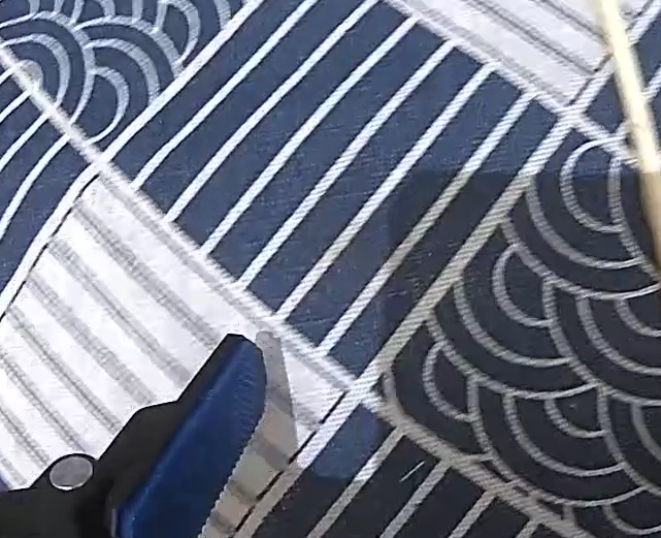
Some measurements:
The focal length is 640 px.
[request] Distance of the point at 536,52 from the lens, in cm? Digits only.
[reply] 13.1
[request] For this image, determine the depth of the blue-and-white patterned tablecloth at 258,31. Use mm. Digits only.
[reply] 142
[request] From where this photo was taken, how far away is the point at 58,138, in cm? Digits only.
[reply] 14.5
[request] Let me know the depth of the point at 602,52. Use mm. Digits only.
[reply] 129
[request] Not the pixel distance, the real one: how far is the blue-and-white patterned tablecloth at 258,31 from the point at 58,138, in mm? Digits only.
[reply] 56
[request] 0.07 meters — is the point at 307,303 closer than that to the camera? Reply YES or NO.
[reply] NO
